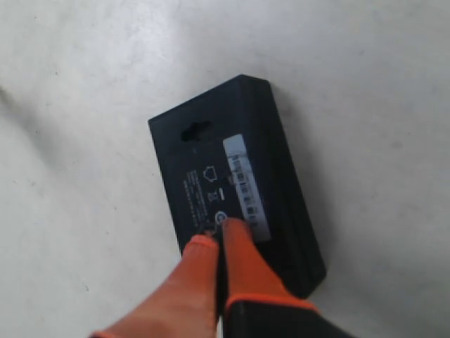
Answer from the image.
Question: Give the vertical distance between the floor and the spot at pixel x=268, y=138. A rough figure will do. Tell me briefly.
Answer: The spot at pixel x=268, y=138 is 19 mm above the floor.

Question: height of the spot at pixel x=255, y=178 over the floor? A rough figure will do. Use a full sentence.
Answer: Measured up from the floor, the spot at pixel x=255, y=178 is at 26 mm.

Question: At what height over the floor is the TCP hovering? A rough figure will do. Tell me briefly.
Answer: The fingertips are 35 mm off the floor.

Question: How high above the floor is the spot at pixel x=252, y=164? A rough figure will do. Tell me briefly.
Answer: The spot at pixel x=252, y=164 is 26 mm above the floor.

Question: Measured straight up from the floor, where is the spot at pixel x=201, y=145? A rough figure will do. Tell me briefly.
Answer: The spot at pixel x=201, y=145 is 26 mm above the floor.

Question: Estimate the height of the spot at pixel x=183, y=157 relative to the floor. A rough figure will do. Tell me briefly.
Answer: The spot at pixel x=183, y=157 is 26 mm above the floor.

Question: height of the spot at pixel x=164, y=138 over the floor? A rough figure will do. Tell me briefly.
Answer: The spot at pixel x=164, y=138 is 25 mm above the floor.

